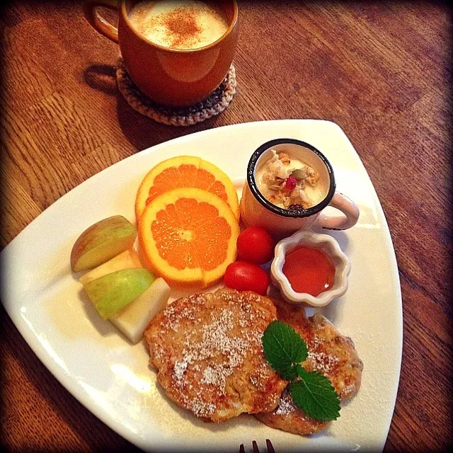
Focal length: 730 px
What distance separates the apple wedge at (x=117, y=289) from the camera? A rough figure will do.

I'd estimate 496 mm.

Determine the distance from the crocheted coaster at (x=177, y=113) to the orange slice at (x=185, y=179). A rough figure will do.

Straight line: 76 mm.

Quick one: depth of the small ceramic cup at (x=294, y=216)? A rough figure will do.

About 508 mm from the camera.

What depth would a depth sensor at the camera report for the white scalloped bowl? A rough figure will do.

Approximately 534 mm.

